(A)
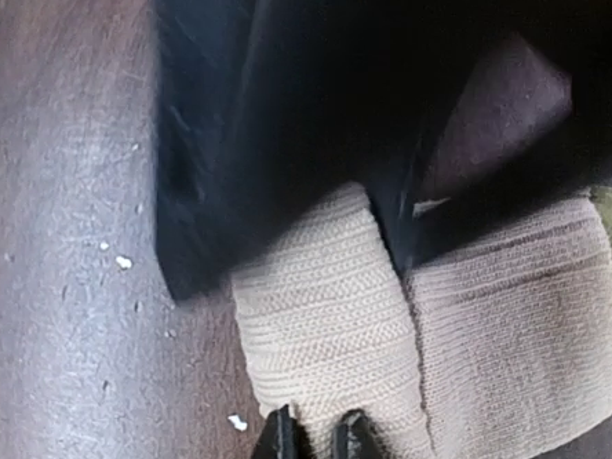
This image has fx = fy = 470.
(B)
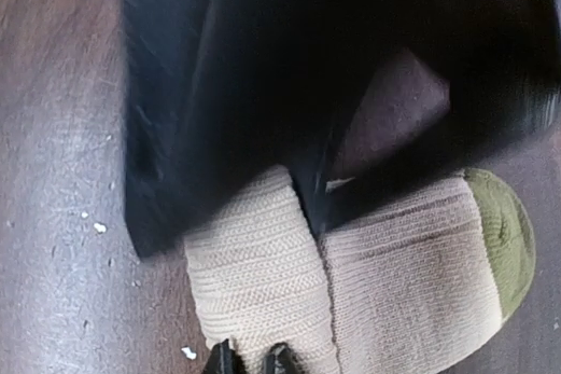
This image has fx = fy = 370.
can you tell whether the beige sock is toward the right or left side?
right
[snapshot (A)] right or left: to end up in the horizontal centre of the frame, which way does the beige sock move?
left
